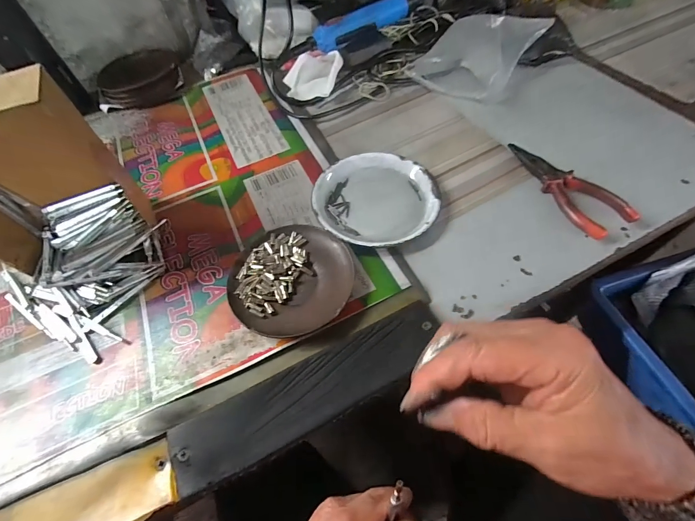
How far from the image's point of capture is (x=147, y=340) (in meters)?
0.303

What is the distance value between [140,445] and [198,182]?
28.5 cm

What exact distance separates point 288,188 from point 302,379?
22.1 cm

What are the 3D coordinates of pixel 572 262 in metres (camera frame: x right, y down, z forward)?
(0.217, 0.002, 0.322)

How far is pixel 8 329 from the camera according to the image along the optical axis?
317mm

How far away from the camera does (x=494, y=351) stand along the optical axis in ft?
0.493

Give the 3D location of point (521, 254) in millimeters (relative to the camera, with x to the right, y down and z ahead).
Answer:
(170, -6, 327)

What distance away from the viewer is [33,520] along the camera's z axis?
0.229m

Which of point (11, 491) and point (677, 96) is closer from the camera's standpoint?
point (11, 491)

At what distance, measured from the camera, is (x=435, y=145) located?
41.3 cm

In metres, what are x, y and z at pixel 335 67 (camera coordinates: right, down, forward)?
(-0.018, -0.279, 0.481)

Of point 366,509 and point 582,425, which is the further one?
point 366,509

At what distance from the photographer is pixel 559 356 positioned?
14.3 cm

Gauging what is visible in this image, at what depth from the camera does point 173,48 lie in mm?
551

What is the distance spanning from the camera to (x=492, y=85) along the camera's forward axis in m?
0.455

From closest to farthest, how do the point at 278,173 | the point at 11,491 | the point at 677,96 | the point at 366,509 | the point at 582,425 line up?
the point at 582,425, the point at 366,509, the point at 11,491, the point at 278,173, the point at 677,96

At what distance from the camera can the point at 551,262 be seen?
32.3 centimetres

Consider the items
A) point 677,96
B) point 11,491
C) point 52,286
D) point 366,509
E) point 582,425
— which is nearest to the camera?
point 582,425

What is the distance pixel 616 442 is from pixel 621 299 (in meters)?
0.390

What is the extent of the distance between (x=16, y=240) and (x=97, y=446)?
21.4 cm

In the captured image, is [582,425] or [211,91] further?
[211,91]

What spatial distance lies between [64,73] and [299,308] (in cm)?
50.3

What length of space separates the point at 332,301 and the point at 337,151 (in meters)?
0.218
